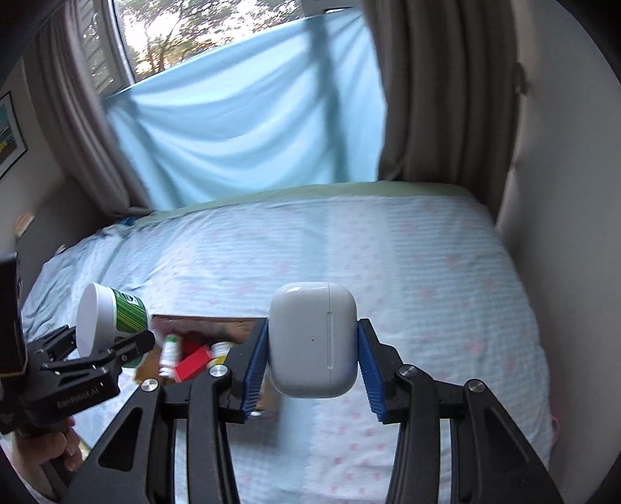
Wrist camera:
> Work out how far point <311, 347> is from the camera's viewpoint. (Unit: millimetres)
That's 99 millimetres.
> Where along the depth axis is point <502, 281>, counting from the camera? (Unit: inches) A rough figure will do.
Somewhere near 18 inches.
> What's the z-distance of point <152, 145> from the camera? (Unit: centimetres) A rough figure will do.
Maybe 87 centimetres.
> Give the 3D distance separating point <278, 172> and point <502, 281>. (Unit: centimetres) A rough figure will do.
About 93 centimetres, straight-line.
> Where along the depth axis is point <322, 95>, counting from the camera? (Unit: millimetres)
Roughly 712 millimetres.
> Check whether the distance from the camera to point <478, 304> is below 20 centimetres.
nope
